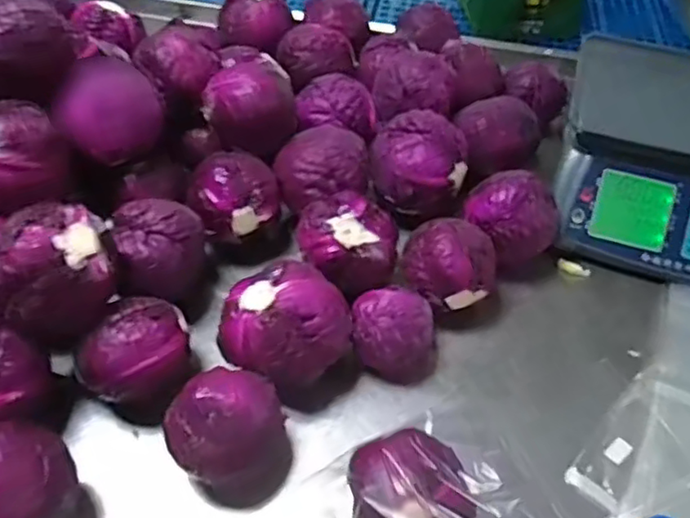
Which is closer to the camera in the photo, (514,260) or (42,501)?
(42,501)

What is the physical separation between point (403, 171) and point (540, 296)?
0.745 ft

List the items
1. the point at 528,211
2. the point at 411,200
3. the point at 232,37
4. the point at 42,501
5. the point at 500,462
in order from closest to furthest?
the point at 42,501 < the point at 500,462 < the point at 528,211 < the point at 411,200 < the point at 232,37

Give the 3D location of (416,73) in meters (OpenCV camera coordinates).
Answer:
(0.094, -0.242, 0.818)

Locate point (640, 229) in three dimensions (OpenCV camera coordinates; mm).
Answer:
(374, -38, 771)

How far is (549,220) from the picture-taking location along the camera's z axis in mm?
753

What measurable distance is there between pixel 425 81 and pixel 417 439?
47.8 cm

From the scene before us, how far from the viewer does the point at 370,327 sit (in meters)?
0.652

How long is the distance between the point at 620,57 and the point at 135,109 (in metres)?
0.683

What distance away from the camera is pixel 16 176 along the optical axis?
2.151 ft

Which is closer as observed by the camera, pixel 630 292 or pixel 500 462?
pixel 500 462

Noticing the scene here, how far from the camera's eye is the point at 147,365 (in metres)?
0.622

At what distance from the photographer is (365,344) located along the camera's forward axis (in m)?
0.647

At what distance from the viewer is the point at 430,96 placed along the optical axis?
82.1 cm

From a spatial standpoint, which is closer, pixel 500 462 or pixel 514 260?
pixel 500 462

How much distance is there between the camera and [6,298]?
0.585m

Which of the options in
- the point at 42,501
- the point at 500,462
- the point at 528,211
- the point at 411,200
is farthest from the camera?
the point at 411,200

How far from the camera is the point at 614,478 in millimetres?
600

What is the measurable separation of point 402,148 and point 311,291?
249 millimetres

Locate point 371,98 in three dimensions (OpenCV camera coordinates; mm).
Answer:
(40, -228, 894)

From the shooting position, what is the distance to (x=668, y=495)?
1.938 ft

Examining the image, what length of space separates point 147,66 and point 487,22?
1.951 metres

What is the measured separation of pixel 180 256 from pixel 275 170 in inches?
6.76
